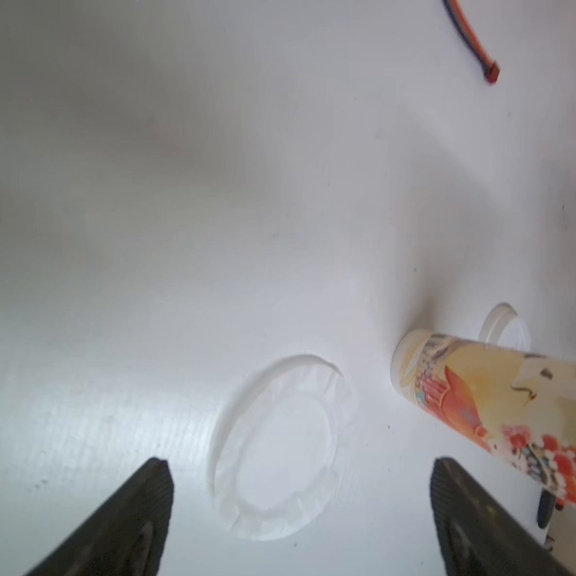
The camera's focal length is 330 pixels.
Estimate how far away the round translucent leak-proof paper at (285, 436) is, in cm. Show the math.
Physical size ≈ 12.4 cm
Opposite edges: (261, 540), (305, 356)
Size in pixels = √((305 - 261)² + (540 - 356)²) = 189 px
Distance from the camera = focal length × physical size / size in pixels = 330 × 12.4 / 189 = 21.7 cm
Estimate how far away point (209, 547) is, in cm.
20.4
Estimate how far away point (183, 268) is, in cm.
17.1
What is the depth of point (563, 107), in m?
0.385
